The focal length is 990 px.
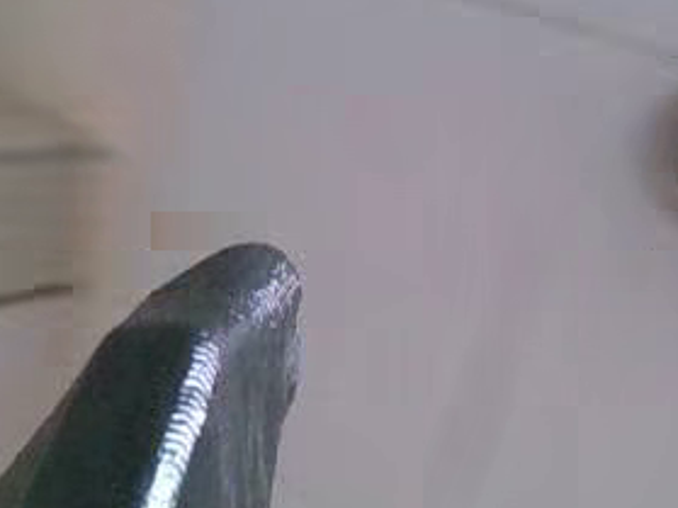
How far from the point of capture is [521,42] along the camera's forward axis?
15.12 inches

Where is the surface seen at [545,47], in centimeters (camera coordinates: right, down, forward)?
(8.2, -8.2, 37.9)

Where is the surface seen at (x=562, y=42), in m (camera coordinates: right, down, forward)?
(0.087, -0.083, 0.374)

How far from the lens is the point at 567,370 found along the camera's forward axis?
1.258 feet

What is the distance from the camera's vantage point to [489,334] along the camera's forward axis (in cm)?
40.4

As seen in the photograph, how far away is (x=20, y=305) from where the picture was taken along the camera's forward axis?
53.6 centimetres

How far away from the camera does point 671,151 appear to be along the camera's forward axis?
1.143 feet

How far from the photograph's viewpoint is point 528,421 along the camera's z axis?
397 millimetres

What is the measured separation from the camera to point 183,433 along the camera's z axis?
6.5cm

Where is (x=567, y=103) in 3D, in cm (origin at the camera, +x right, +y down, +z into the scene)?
(8.9, -5.9, 37.6)

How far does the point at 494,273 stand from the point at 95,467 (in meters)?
0.346

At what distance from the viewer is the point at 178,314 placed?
7.8 cm

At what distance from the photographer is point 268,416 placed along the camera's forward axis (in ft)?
0.285

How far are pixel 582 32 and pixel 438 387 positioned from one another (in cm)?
15.9
